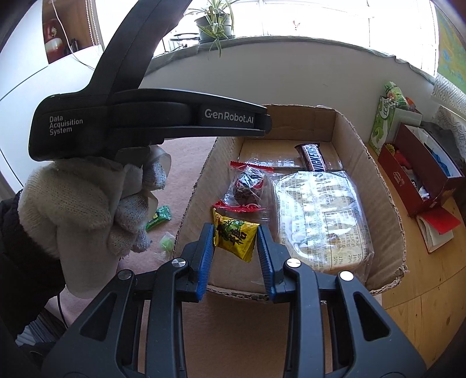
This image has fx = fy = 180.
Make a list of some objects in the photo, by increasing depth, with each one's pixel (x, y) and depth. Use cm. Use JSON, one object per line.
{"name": "packaged bread", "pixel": [322, 223], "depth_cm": 12.9}
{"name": "cardboard box", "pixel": [229, 275], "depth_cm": 15.4}
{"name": "green wrapped candy", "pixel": [167, 243], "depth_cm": 17.8}
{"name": "red wrapped snack", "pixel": [250, 183], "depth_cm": 19.0}
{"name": "green wrapped candy", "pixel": [163, 214], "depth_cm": 21.7}
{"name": "snickers chocolate bar", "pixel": [311, 155], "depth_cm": 21.7}

